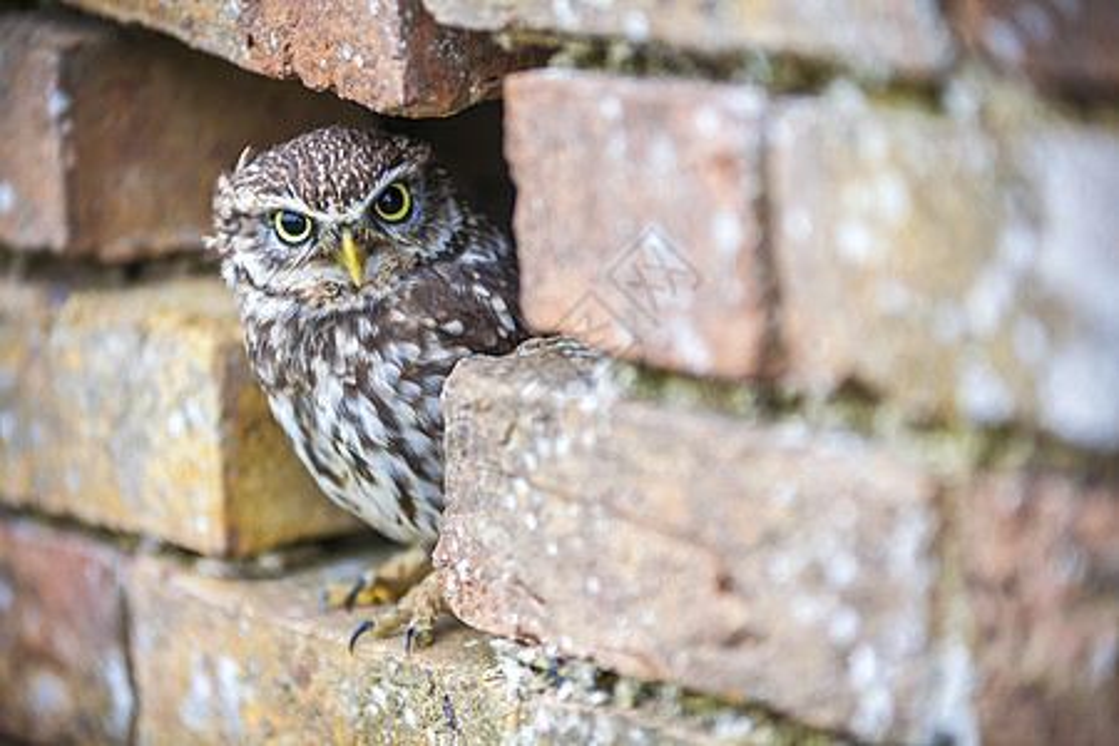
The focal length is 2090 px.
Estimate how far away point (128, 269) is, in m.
0.824
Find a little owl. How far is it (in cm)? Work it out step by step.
Pixel: (366, 326)
Opposite edges: (331, 128), (421, 640)
Apparent size = sqrt((421 - 331)^2 + (640 - 128)^2) = 520 px
True size ≈ 18.5 cm
Depth = focal length * true size / apparent size = 2090 * 18.5 / 520 = 74.4 cm
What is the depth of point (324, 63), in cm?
67.5
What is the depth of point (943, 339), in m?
0.523
